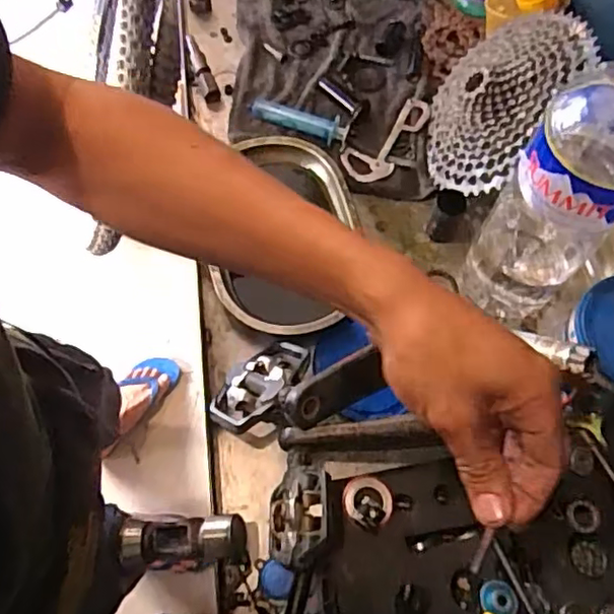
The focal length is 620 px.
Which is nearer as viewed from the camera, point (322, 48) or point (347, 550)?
point (347, 550)

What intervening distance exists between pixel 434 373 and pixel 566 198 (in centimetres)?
19.0

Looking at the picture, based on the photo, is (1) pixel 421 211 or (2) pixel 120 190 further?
(1) pixel 421 211

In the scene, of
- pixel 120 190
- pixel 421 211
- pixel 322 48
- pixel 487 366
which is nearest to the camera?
pixel 487 366

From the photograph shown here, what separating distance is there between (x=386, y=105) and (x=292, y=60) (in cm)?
12.6

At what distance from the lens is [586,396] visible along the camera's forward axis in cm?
54.3

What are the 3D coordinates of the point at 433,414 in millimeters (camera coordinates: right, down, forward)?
(64, 54, 317)

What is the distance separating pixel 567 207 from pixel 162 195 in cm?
27.4

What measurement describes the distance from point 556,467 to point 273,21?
63.2 cm

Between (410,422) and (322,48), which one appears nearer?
(410,422)

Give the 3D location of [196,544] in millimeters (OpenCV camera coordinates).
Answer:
(-87, 186, 489)

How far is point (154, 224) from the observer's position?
366mm

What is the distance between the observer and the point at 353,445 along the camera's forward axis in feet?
1.718

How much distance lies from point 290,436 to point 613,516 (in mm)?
267

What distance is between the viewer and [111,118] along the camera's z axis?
345 mm

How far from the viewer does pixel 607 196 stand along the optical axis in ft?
1.341

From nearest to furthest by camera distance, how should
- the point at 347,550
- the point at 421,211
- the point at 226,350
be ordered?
the point at 347,550 < the point at 226,350 < the point at 421,211

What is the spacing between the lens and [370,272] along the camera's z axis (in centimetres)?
32.3

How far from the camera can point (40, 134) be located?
1.095ft

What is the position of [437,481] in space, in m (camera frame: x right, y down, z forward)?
(0.106, 0.142, 0.515)

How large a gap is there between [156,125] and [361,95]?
421 mm

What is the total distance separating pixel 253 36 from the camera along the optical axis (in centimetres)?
74.3

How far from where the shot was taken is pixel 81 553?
566mm
